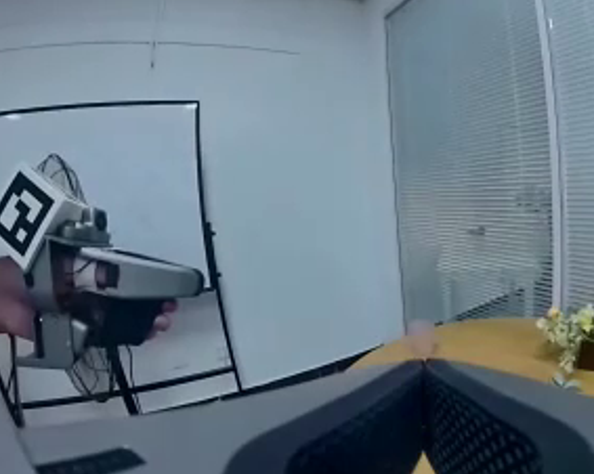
depth diff the spot at (292, 359) - the spot at (152, 173): 2 feet
which farther the spot at (194, 103) vs the spot at (242, 166): the spot at (242, 166)
depth of the spot at (192, 5): 6 feet
the spot at (349, 290) z distance from camera: 7 feet
the spot at (278, 147) depth from viewpoint: 7 feet
the spot at (292, 359) / the spot at (192, 5) distance: 8 feet
